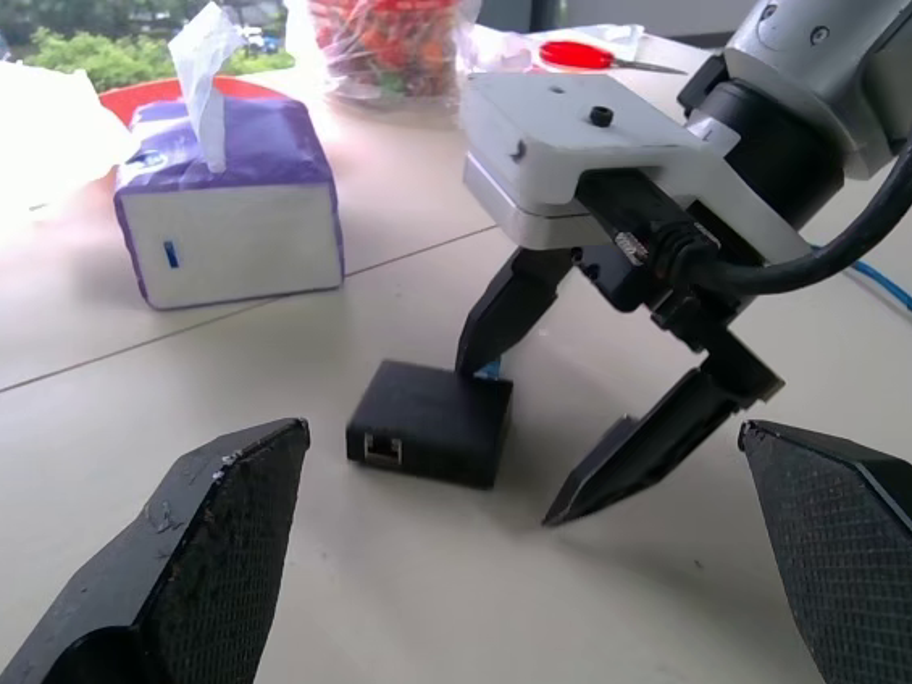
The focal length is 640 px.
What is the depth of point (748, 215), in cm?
16.0
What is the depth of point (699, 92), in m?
0.192
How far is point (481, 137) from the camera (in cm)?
16.0
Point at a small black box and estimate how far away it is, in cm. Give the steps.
Pixel: (430, 423)
Endpoints: (357, 408), (503, 436)
Apparent span = √((503 − 357)² + (436 − 408)²) = 149 px
Actual span ≈ 5.4 cm
Distance from the camera = focal length × actual span / apparent span = 640 × 5.4 / 149 = 23.2 cm
